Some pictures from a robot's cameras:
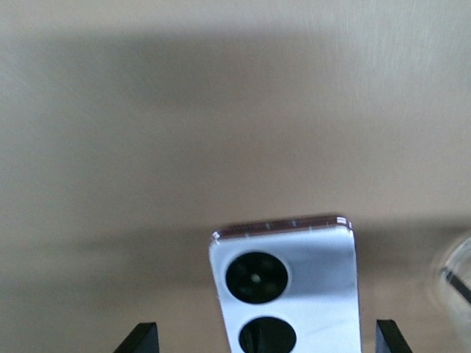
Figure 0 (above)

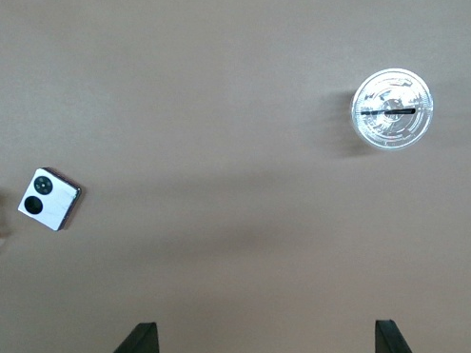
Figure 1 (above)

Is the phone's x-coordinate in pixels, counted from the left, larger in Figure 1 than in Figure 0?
no

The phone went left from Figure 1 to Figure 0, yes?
no

